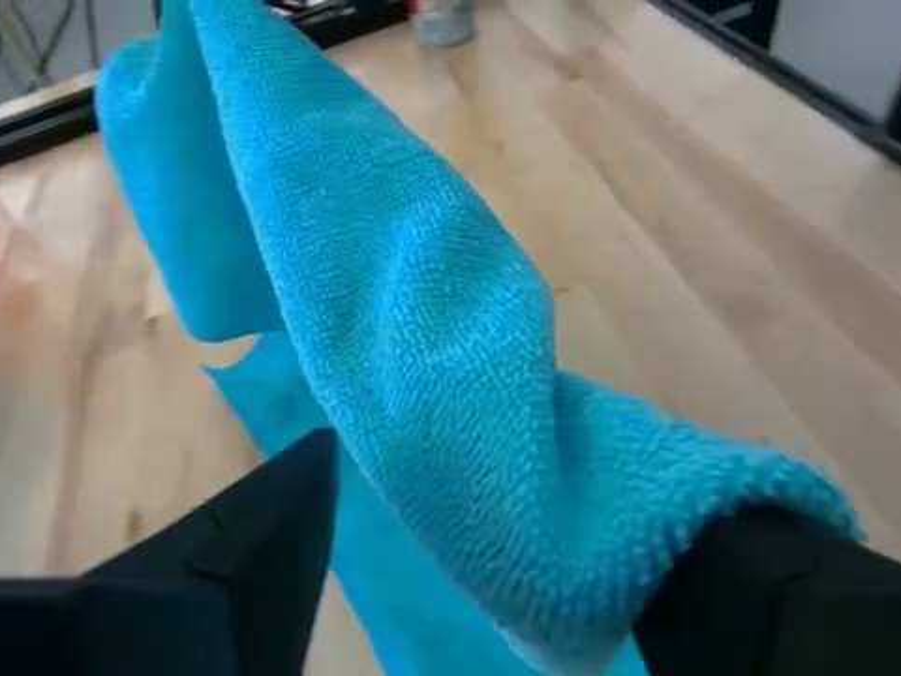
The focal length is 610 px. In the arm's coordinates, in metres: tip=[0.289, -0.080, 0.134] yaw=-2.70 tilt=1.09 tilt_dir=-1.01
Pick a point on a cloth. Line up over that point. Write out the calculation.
Cloth: at (404, 282)
Spot straight below the gripper: (464, 450)
Offset right in the image ≈ -0.004 m
Offset up in the image ≈ 0.013 m
Image right, in the arm's axes = (cos(yaw), sin(yaw)) = (cos(-2.70), sin(-2.70)) = (-0.904, -0.427)
Image up, in the arm's axes = (-sin(yaw), cos(yaw)) = (0.427, -0.904)
Move = offset right × image right + offset up × image up = -0.004 × (-0.904, -0.427) + 0.013 × (0.427, -0.904) = (0.009, -0.010) m
Target = tip + move = (0.289, -0.080) + (0.009, -0.010) = (0.298, -0.090) m
Distance to move = √(0.009² + (-0.010)²) = 0.013 m
Lined up before moving (within 0.02 m)? 0.013 < 0.02, so yes
